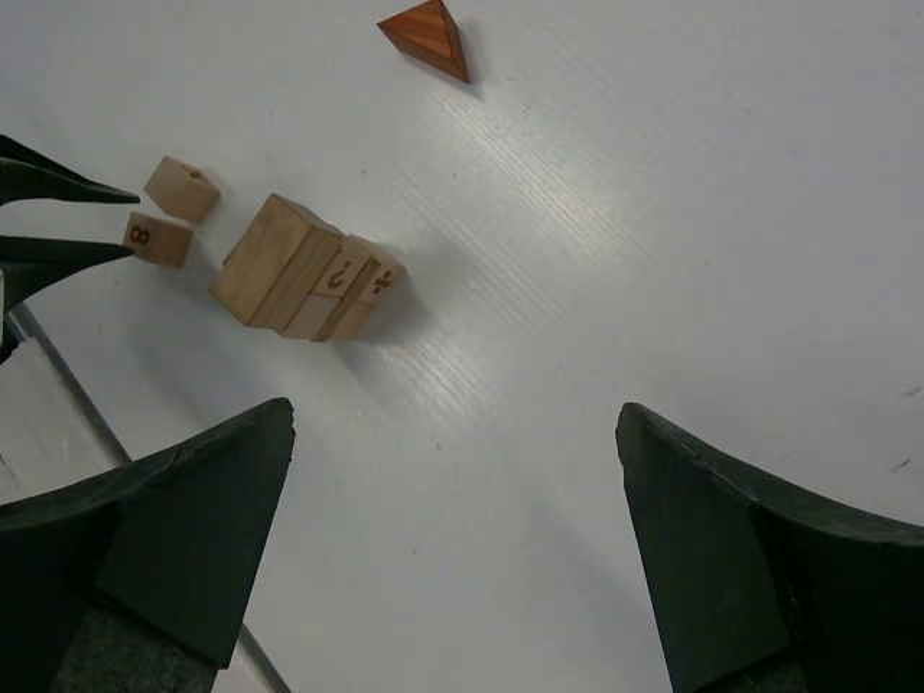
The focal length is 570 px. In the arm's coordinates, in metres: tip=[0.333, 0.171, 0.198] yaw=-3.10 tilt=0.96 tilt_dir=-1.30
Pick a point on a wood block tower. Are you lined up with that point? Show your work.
Wood block tower: pixel (303, 280)
Where the gripper would land if it went straight down: (568, 390)
Error right in the image ≈ -0.117 m
Error up in the image ≈ 0.056 m
Image right, in the arm's axes = (cos(yaw), sin(yaw)) = (cos(-3.10), sin(-3.10)) = (-0.999, -0.042)
Image up, in the arm's axes = (-sin(yaw), cos(yaw)) = (0.042, -0.999)
Move = error right × image right + error up × image up = -0.117 × (-0.999, -0.042) + 0.056 × (0.042, -0.999) = (0.119, -0.051) m
Goal = tip + move = (0.333, 0.171) + (0.119, -0.051) = (0.452, 0.120) m
Length of the move = √(0.119² + (-0.051)²) = 0.129 m
Lined up (within 0.02 m)? 0.129 ≥ 0.02, so no
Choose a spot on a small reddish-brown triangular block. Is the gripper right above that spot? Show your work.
Small reddish-brown triangular block: pixel (422, 32)
Where the gripper would land if it went straight down: (568, 390)
Error right in the image ≈ -0.076 m
Error up in the image ≈ 0.207 m
Image right, in the arm's axes = (cos(yaw), sin(yaw)) = (cos(-3.10), sin(-3.10)) = (-0.999, -0.042)
Image up, in the arm's axes = (-sin(yaw), cos(yaw)) = (0.042, -0.999)
Move = error right × image right + error up × image up = -0.076 × (-0.999, -0.042) + 0.207 × (0.042, -0.999) = (0.085, -0.204) m
Goal = tip + move = (0.333, 0.171) + (0.085, -0.204) = (0.418, -0.033) m
Length of the move = √(0.085² + (-0.204)²) = 0.221 m
Lined up (within 0.02 m)? 0.221 ≥ 0.02, so no
